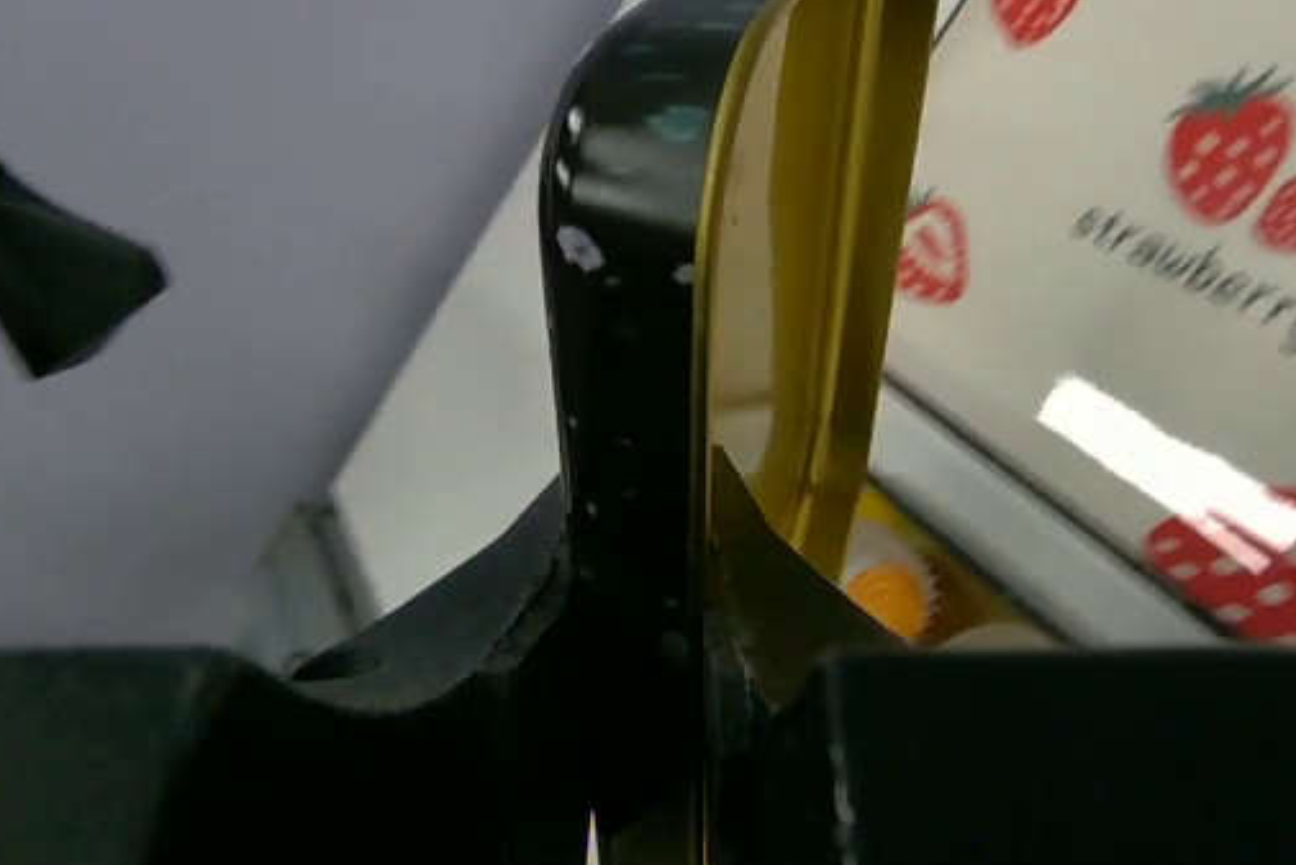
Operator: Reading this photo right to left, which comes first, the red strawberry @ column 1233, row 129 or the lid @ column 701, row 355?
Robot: the red strawberry
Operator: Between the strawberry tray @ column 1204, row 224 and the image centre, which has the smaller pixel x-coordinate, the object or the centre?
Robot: the centre
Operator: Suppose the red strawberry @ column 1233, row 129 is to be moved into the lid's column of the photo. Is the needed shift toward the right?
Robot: no
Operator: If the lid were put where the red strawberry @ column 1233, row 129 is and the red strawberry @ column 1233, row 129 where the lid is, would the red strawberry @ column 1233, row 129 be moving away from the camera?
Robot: no
